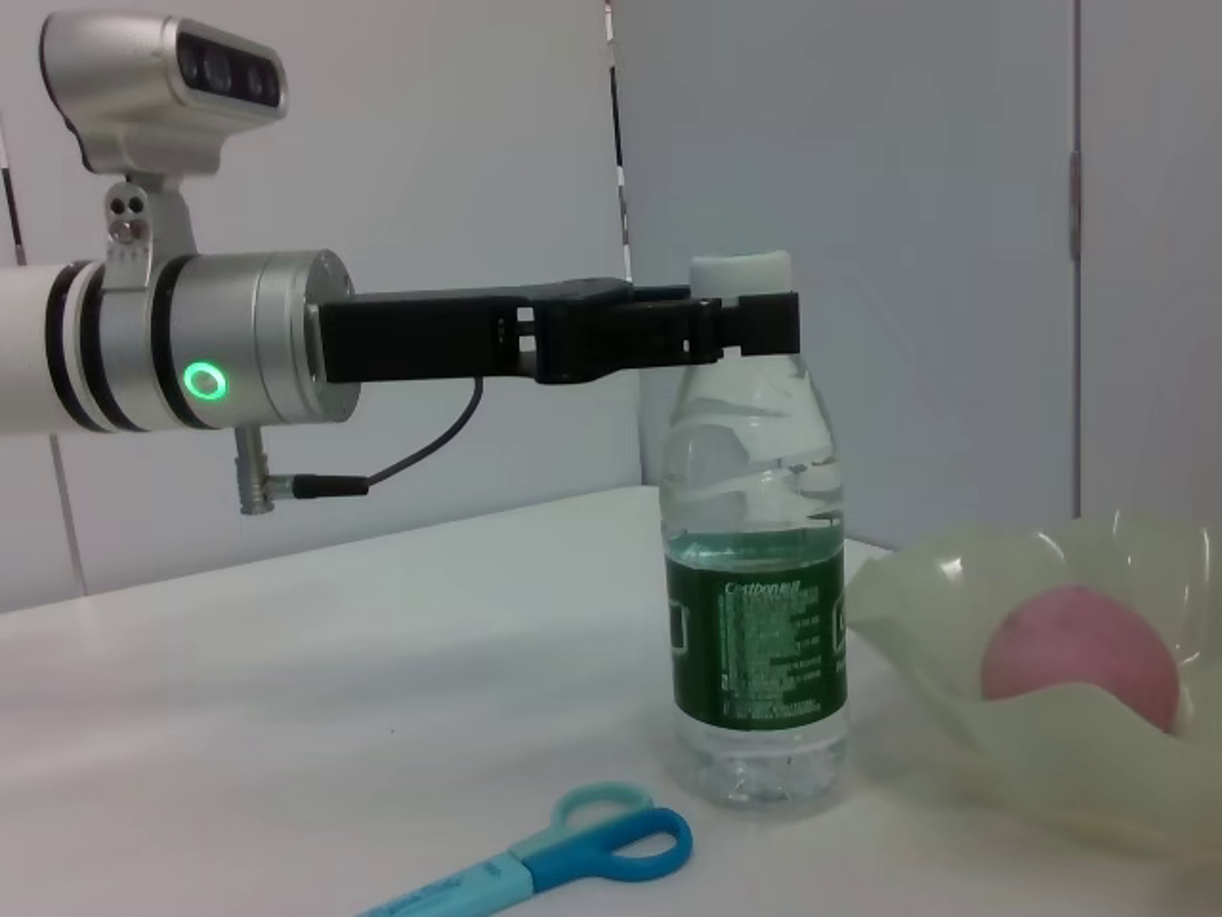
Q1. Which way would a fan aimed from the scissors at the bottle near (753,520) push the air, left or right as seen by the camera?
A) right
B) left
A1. A)

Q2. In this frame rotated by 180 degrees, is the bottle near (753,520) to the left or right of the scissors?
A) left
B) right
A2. A)

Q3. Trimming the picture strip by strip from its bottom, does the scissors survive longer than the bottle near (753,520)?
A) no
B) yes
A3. A)

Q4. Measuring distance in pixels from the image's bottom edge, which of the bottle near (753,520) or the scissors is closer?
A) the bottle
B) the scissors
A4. B)

